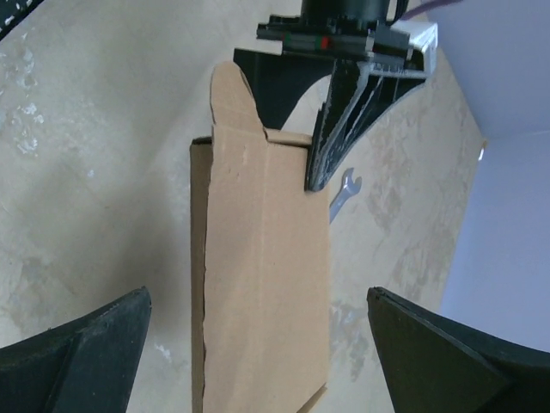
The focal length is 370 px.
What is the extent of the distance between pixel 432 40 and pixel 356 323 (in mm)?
357

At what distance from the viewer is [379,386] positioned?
54.7 cm

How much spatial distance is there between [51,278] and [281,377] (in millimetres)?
179

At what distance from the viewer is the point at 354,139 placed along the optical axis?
0.812ft

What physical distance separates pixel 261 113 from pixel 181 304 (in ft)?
0.607

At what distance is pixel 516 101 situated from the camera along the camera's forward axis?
772 millimetres

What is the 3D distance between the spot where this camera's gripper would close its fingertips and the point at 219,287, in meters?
0.027

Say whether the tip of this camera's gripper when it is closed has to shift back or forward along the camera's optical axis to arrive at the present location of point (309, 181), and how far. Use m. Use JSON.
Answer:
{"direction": "forward", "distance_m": 0.082}

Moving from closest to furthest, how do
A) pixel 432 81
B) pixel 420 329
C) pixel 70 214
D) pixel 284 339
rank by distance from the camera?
pixel 420 329 → pixel 284 339 → pixel 70 214 → pixel 432 81

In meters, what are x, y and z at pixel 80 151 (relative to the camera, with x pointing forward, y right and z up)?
(0.277, -0.148, 0.041)

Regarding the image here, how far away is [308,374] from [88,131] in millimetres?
239

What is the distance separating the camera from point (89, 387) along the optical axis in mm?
88

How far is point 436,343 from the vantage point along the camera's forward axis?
3.41 inches

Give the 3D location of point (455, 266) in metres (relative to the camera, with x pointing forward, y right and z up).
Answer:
(0.734, 0.352, -0.117)

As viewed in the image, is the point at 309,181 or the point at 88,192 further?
the point at 88,192

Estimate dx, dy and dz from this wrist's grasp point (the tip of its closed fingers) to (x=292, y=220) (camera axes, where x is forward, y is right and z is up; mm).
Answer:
(70, 16, 20)

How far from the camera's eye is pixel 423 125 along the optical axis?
647 millimetres

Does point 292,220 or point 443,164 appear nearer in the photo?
point 292,220

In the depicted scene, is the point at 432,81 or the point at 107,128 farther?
the point at 432,81

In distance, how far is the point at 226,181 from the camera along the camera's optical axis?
164 millimetres

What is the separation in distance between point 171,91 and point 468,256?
65.5cm

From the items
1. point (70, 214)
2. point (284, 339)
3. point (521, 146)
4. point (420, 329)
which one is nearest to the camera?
point (420, 329)

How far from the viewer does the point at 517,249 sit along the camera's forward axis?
2.267 ft

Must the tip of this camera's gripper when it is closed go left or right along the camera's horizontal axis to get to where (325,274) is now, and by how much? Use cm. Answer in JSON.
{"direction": "right", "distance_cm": 4.1}

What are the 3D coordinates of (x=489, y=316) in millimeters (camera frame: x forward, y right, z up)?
(651, 371, -190)

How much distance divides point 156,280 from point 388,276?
37.3 centimetres

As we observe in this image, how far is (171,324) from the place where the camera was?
325 mm
